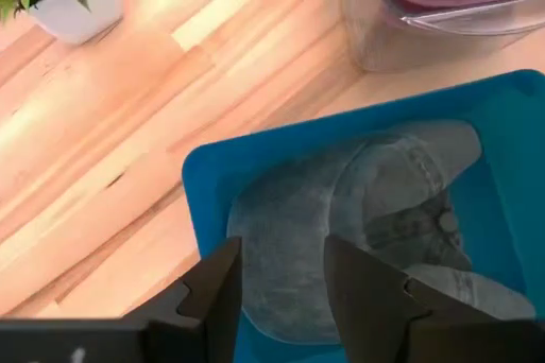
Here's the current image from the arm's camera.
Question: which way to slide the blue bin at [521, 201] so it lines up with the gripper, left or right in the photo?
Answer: left

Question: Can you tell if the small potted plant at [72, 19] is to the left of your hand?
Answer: Yes

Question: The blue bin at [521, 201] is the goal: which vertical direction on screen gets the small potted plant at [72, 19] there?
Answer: down

